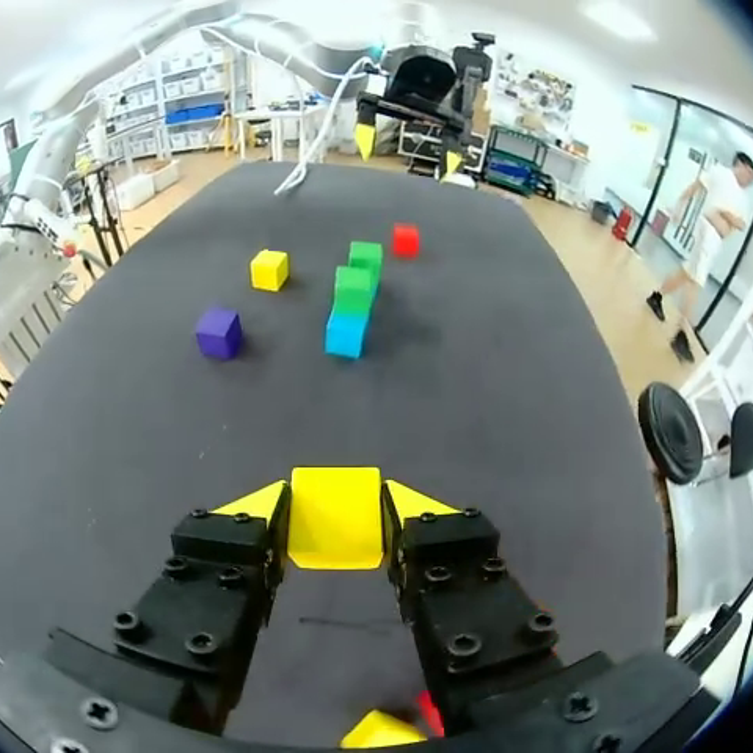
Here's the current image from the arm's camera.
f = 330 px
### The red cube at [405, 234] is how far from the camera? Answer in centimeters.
39.1 centimeters

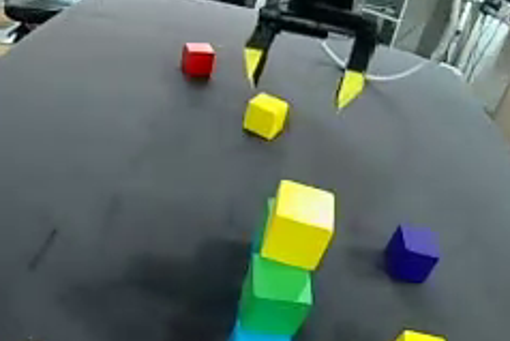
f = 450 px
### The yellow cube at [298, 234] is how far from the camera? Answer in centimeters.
21.9 centimeters

